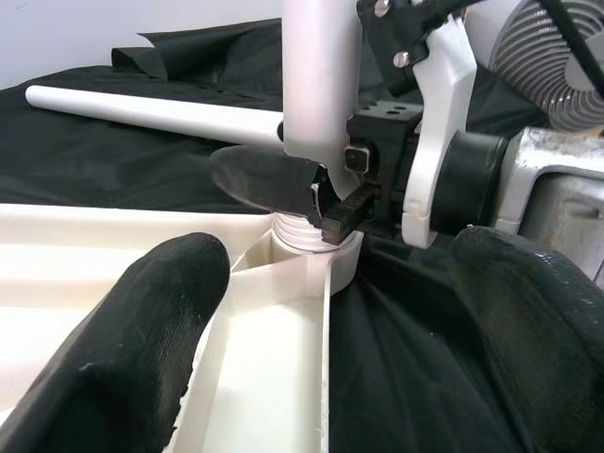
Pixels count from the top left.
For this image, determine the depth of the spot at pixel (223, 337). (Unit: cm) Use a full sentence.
The distance between the lens and the spot at pixel (223, 337) is 18.2 centimeters.
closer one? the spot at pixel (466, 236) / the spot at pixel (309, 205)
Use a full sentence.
Of the spot at pixel (466, 236) and the spot at pixel (309, 205), nearest the camera position is the spot at pixel (466, 236).
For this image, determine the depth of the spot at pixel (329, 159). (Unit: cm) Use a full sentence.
The camera is separated from the spot at pixel (329, 159) by 16.8 centimeters.
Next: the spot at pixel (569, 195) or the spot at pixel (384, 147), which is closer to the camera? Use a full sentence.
Between the spot at pixel (569, 195) and the spot at pixel (384, 147), the one closer to the camera is the spot at pixel (569, 195).
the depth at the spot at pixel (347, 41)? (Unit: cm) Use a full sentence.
In this image, the depth of the spot at pixel (347, 41) is roughly 14.9 centimeters.
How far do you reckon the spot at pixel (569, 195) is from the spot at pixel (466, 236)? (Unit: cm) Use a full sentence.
Measured in 3D, the distance from the spot at pixel (569, 195) to the spot at pixel (466, 236) is 5.0 centimeters.
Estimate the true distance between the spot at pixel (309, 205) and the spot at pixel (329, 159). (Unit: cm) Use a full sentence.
The spot at pixel (309, 205) and the spot at pixel (329, 159) are 2.5 centimeters apart.
